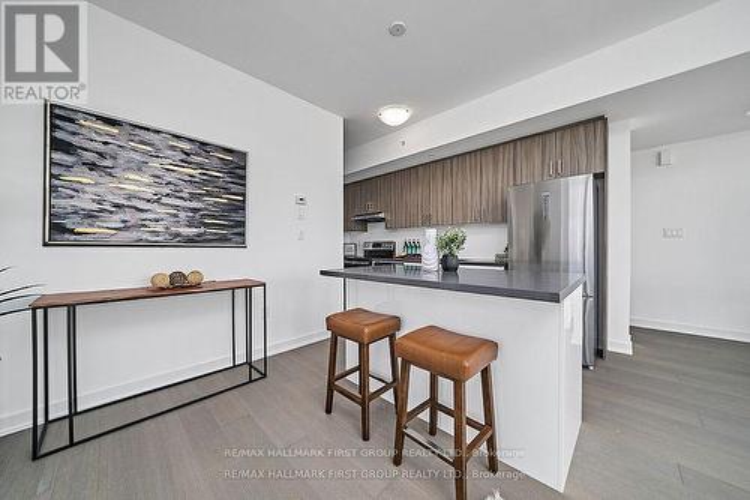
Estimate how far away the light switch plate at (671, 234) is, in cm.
379.1
